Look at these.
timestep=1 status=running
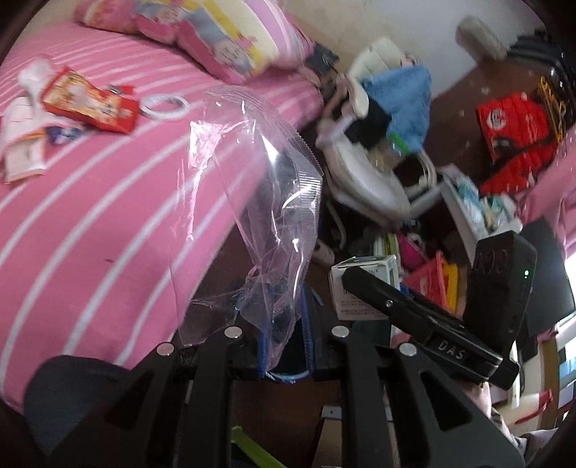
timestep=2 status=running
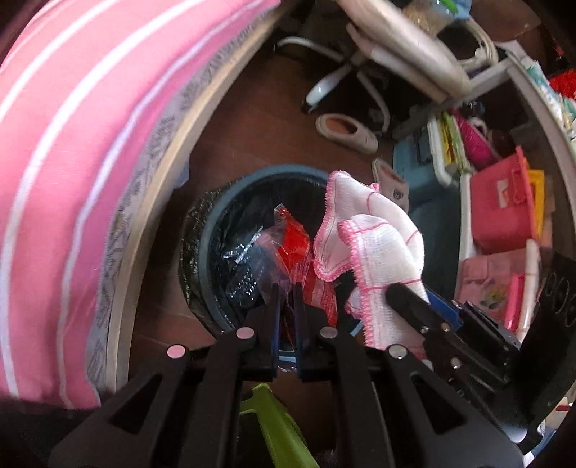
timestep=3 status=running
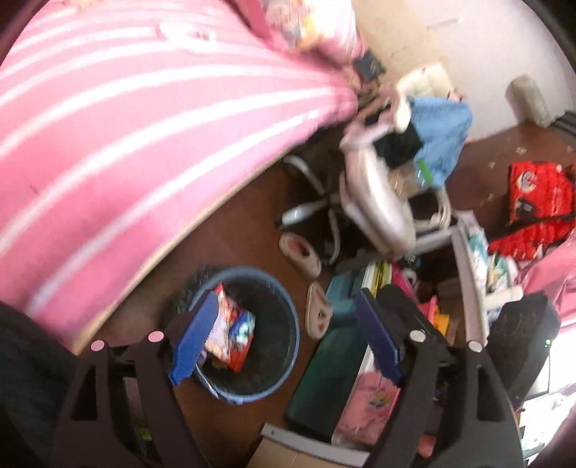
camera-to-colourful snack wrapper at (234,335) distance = 482 millimeters
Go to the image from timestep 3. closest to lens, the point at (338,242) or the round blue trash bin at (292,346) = The round blue trash bin at (292,346)
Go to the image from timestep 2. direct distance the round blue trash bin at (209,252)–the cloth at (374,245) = 178 millimeters
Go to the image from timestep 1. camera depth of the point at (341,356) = 69 millimeters
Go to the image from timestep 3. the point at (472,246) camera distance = 664 millimeters
